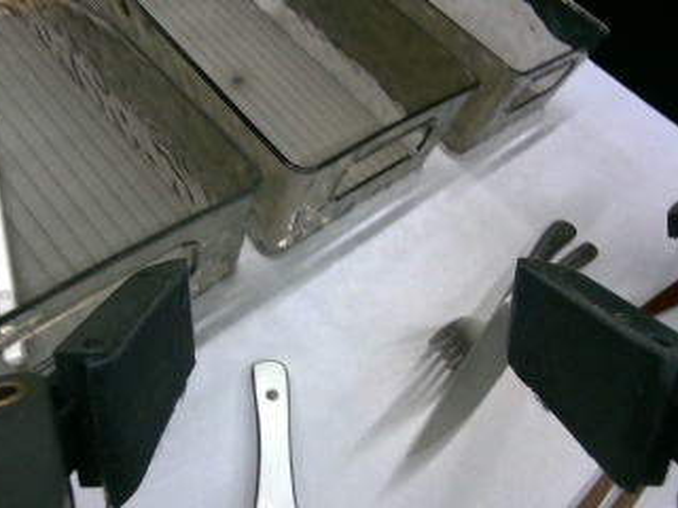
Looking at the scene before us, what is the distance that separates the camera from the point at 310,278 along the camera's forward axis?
26.2 centimetres

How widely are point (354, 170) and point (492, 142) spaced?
0.589ft

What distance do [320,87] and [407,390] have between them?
0.760 ft

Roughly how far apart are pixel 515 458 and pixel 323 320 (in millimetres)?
123

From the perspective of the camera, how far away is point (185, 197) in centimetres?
25.3

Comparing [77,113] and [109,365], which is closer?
[109,365]

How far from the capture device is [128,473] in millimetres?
69

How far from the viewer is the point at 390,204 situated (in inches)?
12.26

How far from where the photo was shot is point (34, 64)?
0.279 meters

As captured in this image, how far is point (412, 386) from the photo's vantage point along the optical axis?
9.72 inches

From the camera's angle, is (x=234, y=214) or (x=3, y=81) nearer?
(x=234, y=214)

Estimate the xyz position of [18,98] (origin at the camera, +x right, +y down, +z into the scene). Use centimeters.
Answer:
(-19.1, -9.3, 26.2)

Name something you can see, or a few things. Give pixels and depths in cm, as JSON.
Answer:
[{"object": "white ceramic spoon", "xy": [272, 434], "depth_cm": 20.0}]

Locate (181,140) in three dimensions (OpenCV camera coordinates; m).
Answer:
(-0.078, -0.056, 0.224)

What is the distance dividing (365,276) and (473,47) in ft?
0.542

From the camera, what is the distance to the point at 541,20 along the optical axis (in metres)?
0.407

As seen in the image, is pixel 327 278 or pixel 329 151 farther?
pixel 329 151

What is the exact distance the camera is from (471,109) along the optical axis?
1.073 ft
